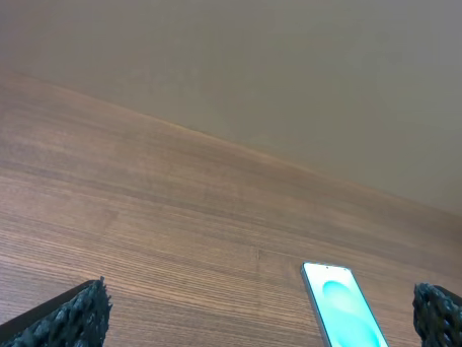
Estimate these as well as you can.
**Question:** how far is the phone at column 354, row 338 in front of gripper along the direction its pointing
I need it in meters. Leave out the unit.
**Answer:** 0.156

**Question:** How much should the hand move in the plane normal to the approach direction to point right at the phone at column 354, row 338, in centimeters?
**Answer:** right: 8.7, down: 21.1

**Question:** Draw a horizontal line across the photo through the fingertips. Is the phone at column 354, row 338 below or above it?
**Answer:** below

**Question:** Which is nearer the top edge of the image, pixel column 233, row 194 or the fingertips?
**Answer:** pixel column 233, row 194

